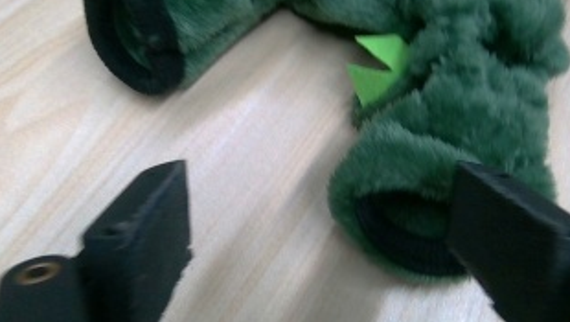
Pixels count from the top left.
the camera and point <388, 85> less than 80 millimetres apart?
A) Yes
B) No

B)

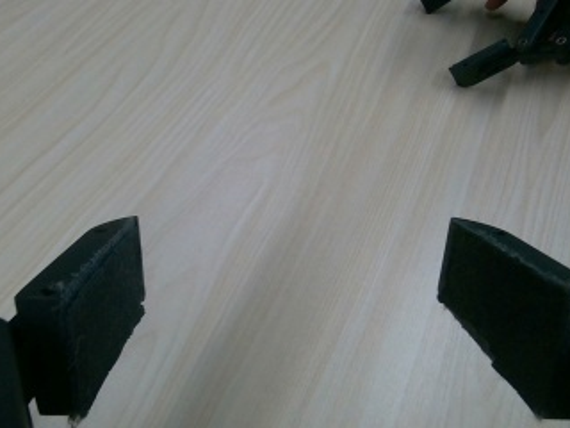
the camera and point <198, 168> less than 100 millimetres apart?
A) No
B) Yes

A)

